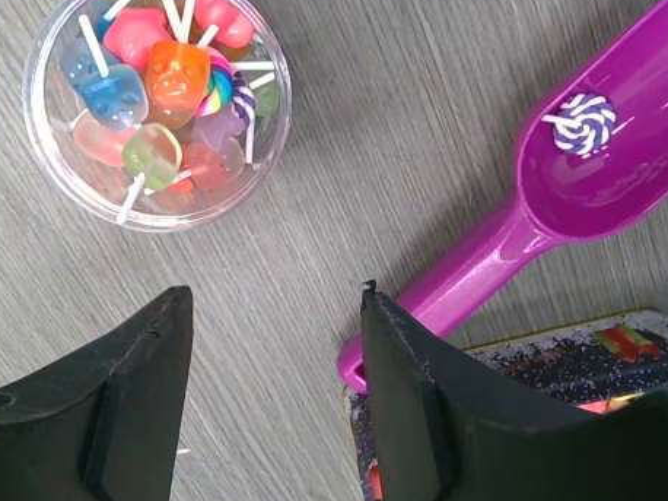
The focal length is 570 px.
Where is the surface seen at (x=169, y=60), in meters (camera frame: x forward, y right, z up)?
(0.182, -0.054, 0.062)

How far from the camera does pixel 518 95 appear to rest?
0.25 meters

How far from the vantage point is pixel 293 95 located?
0.774 ft

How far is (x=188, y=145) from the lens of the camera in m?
0.20

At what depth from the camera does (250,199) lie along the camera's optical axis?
0.25 meters

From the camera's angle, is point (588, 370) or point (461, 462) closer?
point (461, 462)

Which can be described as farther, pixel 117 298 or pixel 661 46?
pixel 117 298

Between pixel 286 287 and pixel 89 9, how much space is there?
0.14 metres

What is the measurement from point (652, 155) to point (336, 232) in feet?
0.43

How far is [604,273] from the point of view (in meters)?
0.29

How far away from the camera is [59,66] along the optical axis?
17.5 cm

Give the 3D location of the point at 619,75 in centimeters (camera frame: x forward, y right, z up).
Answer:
(23.3, 11.2, 6.9)

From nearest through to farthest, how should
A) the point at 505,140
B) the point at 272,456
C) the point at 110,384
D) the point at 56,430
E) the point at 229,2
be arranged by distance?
1. the point at 56,430
2. the point at 110,384
3. the point at 229,2
4. the point at 505,140
5. the point at 272,456

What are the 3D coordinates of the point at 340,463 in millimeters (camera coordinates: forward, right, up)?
(309, 3, -114)

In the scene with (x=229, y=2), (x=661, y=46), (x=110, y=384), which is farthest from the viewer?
(x=661, y=46)

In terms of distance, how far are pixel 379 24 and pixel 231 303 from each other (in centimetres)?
13.9

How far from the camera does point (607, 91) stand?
0.24 meters

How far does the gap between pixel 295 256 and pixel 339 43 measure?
94mm

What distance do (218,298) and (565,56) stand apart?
18.5cm

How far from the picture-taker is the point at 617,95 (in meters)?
0.24

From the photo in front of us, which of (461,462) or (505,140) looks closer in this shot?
(461,462)

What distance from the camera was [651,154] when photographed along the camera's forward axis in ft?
0.77

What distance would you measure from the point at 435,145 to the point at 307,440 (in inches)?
6.43
